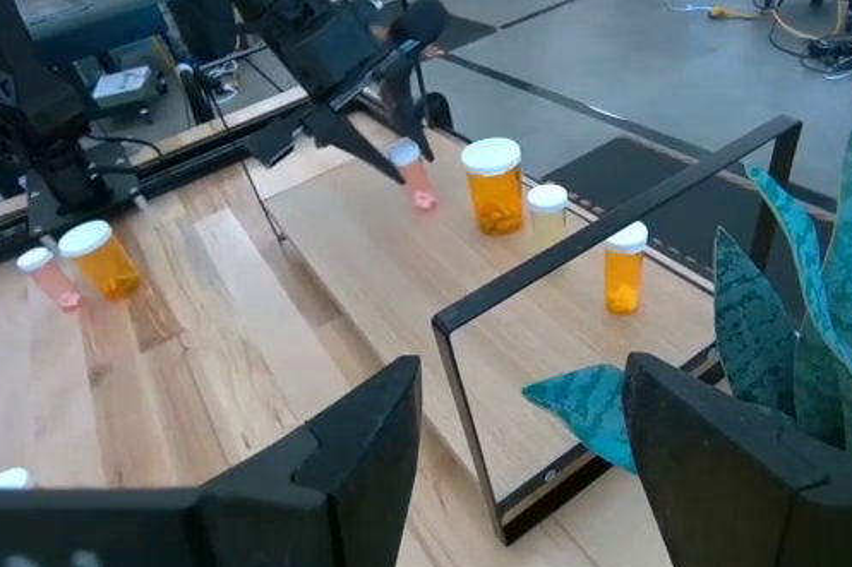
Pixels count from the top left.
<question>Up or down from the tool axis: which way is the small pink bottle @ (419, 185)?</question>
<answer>down</answer>
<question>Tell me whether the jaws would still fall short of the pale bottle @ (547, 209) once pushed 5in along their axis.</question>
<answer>yes</answer>
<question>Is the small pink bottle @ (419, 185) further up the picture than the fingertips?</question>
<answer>yes</answer>
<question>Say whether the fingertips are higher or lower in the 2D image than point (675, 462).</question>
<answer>higher</answer>
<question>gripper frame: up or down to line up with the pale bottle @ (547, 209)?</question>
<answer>down</answer>
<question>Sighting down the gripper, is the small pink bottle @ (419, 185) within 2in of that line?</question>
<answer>no</answer>
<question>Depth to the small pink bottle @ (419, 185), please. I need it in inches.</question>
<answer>19.0in</answer>
